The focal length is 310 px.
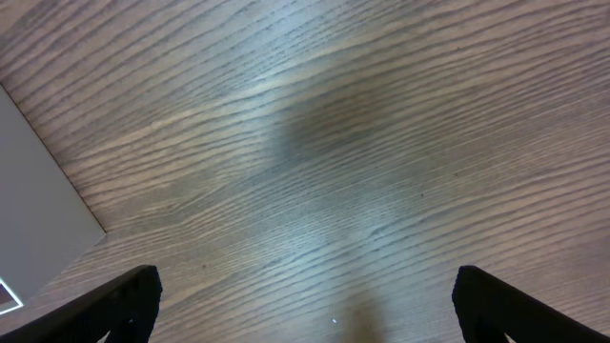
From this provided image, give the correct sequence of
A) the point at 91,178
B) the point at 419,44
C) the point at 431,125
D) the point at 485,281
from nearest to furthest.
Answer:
1. the point at 485,281
2. the point at 419,44
3. the point at 431,125
4. the point at 91,178

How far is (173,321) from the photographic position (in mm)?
335

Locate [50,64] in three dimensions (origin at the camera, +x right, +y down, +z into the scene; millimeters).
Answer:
(-203, -85, 246)

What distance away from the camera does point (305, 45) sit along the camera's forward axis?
0.24 m

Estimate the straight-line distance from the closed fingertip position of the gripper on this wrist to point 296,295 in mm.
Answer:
242

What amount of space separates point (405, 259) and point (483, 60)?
0.612 ft

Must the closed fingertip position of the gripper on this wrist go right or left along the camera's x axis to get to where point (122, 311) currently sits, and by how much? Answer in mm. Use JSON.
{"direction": "left", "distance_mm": 45}

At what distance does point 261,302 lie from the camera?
0.32 m

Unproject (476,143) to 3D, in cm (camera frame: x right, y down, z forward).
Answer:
(14.6, -2.3, 25.8)

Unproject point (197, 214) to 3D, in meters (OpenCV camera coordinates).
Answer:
(-0.098, 0.042, 0.289)

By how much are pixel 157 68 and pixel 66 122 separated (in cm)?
9.7

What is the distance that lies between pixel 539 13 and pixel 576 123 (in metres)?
0.09

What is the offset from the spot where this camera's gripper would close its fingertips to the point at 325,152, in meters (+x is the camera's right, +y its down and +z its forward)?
(0.020, -0.050, 0.170)

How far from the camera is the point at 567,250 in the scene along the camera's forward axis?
0.952ft

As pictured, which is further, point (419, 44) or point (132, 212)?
point (132, 212)

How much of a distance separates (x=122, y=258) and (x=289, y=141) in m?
0.21

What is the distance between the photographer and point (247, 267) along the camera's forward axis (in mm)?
307

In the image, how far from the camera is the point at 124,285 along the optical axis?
3.08 inches

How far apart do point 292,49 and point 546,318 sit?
0.22m

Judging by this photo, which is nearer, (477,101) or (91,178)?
(477,101)

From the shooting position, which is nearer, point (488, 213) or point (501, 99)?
point (501, 99)

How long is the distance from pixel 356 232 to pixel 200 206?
147 mm

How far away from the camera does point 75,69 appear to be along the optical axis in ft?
0.81

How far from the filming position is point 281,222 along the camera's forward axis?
0.948ft

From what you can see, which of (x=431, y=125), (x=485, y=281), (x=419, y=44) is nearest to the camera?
(x=485, y=281)

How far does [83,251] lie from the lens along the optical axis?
266 mm

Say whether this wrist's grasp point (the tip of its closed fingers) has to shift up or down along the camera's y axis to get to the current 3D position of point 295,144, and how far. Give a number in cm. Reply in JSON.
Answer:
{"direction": "up", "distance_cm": 5.7}
